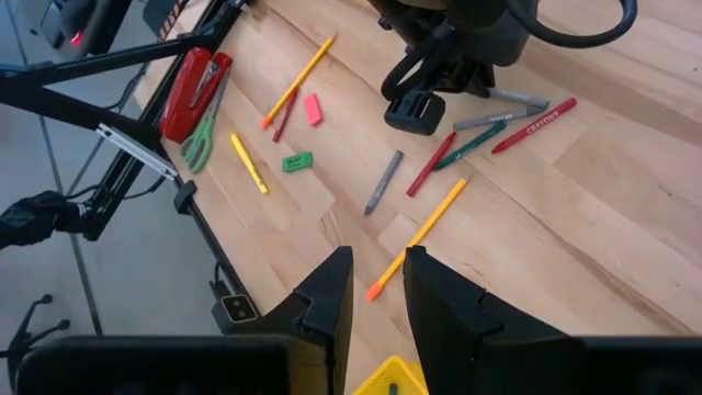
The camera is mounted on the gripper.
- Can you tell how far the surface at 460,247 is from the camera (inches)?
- The camera is 14.6 inches from the surface at 460,247.
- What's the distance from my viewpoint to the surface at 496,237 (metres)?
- About 0.355 metres.
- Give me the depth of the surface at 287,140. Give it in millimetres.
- It's 527 millimetres away.
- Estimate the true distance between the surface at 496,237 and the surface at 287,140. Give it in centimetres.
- Roughly 31.9 centimetres.
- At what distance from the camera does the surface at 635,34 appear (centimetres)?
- It's roughly 32.3 centimetres from the lens.
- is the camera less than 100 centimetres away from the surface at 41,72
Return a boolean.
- True
